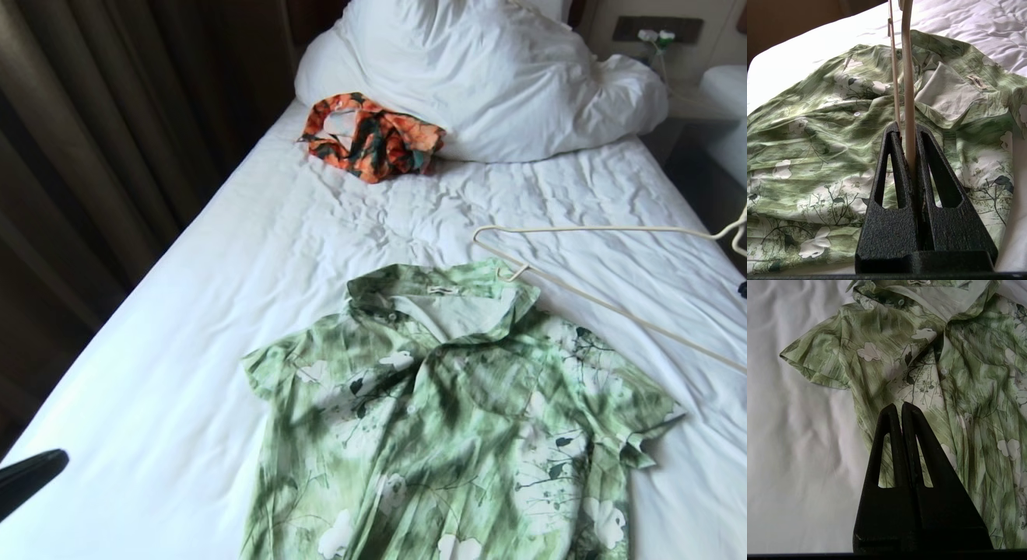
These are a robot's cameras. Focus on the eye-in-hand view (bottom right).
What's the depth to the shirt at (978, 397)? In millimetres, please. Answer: 444
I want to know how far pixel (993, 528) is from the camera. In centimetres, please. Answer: 37.4
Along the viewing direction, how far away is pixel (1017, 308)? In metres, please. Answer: 0.582
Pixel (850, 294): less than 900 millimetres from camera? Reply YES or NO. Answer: YES
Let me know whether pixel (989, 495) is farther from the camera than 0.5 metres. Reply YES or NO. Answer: NO
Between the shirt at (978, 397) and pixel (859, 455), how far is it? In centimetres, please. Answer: 23.4
